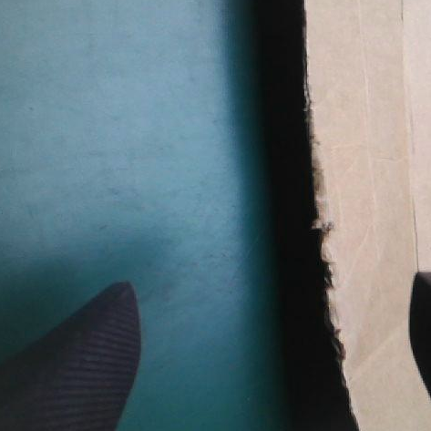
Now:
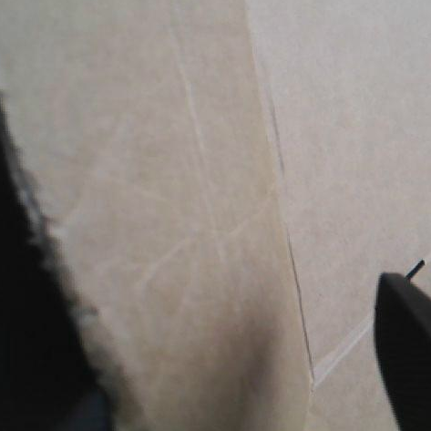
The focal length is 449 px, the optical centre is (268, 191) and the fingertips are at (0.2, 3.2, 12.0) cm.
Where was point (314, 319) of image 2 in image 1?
[424, 263]
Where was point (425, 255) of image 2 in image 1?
out of view
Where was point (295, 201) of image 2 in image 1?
[419, 176]
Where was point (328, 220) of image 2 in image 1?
out of view
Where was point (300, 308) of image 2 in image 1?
[416, 249]
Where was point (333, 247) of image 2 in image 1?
out of view
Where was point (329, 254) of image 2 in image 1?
out of view
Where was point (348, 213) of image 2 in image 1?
out of view
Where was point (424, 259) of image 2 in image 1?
out of view
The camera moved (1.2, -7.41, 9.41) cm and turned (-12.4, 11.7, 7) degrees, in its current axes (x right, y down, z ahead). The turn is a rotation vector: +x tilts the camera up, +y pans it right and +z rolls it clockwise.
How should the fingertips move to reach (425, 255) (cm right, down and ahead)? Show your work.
In image 1: out of view, so can't triangulate
Depth ≈ 26.9 cm
Right of the camera = (x - centre x) × depth / focal length = (425 - 268) × 26.9 / 449 = 9.4 cm
Down from the camera = (y - centre y) × depth / focal length = (255 - 191) × 26.9 / 449 = 3.8 cm
Offset = (right, down, depth) - fingertips = (9.4, 3.8, 26.9) - (0.2, 3.2, 12.0) = (9.2, 0.6, 14.9) cm
Would closing now pinch that exact spot? no
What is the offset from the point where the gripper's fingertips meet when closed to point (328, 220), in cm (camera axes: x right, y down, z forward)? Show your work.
In image 1: out of view, so can't triangulate
Depth ≈ 18.9 cm
Right of the camera = (x - centre x) × depth / focal length = (328 - 268) × 18.9 / 449 = 2.5 cm
Down from the camera = (y - centre y) × depth / focal length = (220 - 191) × 18.9 / 449 = 1.2 cm
Offset = (right, down, depth) - fingertips = (2.5, 1.2, 18.9) - (0.2, 3.2, 12.0) = (2.3, -2.0, 6.9) cm
Would closing now pinch that exact spot? no
